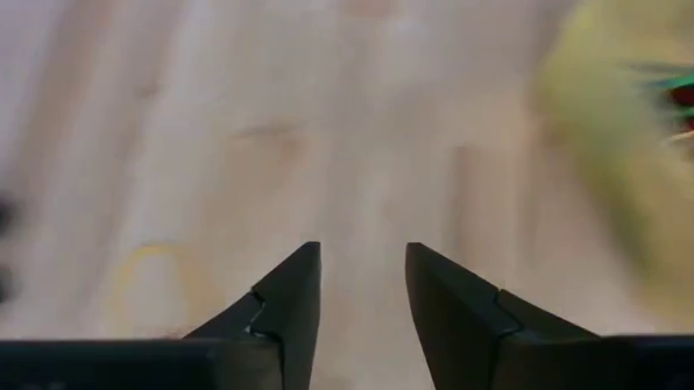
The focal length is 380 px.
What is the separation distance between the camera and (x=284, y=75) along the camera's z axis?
23.2 cm

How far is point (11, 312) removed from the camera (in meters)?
0.185

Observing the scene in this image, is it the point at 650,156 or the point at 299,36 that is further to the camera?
the point at 299,36

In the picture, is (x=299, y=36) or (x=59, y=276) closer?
(x=59, y=276)

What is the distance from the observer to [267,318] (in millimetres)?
62

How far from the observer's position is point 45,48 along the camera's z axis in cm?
22.4

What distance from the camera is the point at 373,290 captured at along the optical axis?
0.665 feet

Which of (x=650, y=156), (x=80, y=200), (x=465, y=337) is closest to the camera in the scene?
(x=465, y=337)

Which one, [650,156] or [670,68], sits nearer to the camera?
[650,156]

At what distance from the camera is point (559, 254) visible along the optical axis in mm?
216

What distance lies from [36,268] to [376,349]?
0.182 metres

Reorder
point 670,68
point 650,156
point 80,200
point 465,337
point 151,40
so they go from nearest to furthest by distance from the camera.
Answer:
point 465,337, point 650,156, point 80,200, point 151,40, point 670,68

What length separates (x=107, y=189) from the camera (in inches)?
8.07

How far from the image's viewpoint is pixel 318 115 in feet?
0.744

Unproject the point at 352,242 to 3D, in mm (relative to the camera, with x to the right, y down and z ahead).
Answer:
(3, 26, 209)

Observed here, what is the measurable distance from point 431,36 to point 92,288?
24.7cm

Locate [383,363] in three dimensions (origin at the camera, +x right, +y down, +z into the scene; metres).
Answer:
(0.019, 0.086, 0.193)

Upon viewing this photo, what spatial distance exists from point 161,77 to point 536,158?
0.231 metres

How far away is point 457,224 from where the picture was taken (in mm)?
216

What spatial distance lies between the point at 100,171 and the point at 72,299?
7.0cm

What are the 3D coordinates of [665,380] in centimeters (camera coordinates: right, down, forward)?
(3.1, 1.8, 3.7)

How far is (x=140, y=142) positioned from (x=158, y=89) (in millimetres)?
35

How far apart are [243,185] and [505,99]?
0.169m
